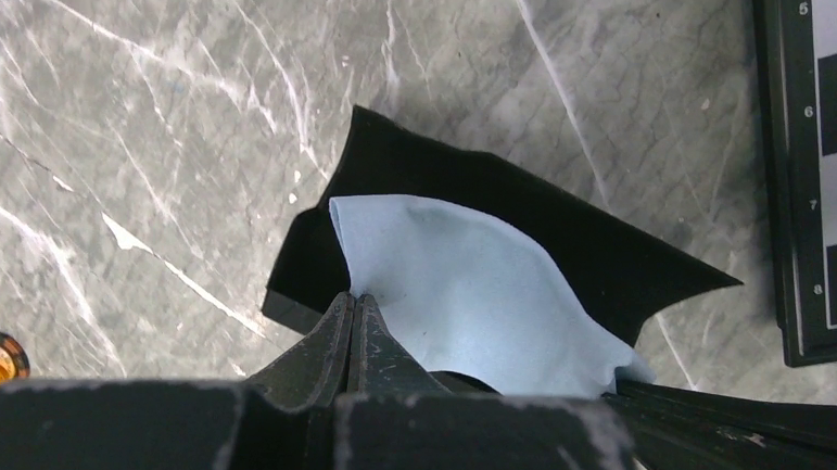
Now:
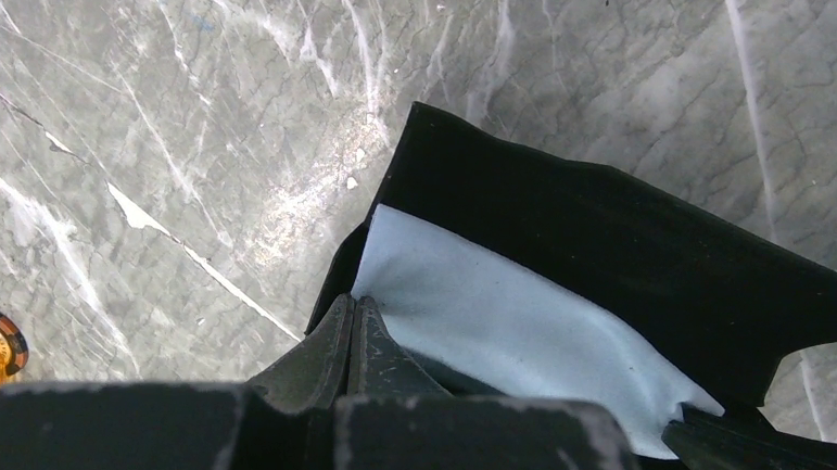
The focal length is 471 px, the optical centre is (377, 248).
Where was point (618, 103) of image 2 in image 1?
[479, 123]
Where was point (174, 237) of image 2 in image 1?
[156, 254]
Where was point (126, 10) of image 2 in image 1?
[118, 81]
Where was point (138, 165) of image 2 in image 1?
[126, 197]
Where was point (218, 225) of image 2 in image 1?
[191, 241]
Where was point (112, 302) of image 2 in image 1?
[104, 315]
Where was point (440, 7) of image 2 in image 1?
[344, 64]
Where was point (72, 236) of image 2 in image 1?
[72, 260]
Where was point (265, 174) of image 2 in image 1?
[226, 196]
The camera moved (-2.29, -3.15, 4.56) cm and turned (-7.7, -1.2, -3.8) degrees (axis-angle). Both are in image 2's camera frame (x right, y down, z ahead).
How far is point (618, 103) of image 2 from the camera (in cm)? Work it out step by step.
Match in image 1: (479, 123)
Lens distortion: small
With the camera's turn undone = (479, 123) rotated by (7.7, 1.2, 3.8) degrees = (505, 59)
Shift in x = 505 - 618 = -113 px
Pixels from centre = 505 - 377 = 128 px
Depth = (focal length × move right - pixels from centre × move ahead) / shift = (471 × (-2.29) - 128 × 4.56) / (-113) = (-1078.59 - 583.68) / (-113) = -1662.27 / (-113) = 14.7 cm
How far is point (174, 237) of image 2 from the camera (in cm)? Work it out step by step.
Match in image 1: (156, 254)
Lens distortion: small
With the camera's turn undone = (156, 254) rotated by (7.7, 1.2, 3.8) degrees = (168, 176)
Shift in y = 176 - 237 = -61 px
Pixels from centre = 176 - 248 = -72 px
Depth = (focal length × move down - pixels from centre × move ahead) / shift = (471 × (-3.15) - (-72) × 4.56) / (-61) = (-1483.65 - (-328.32)) / (-61) = -1155.33 / (-61) = 18.9 cm
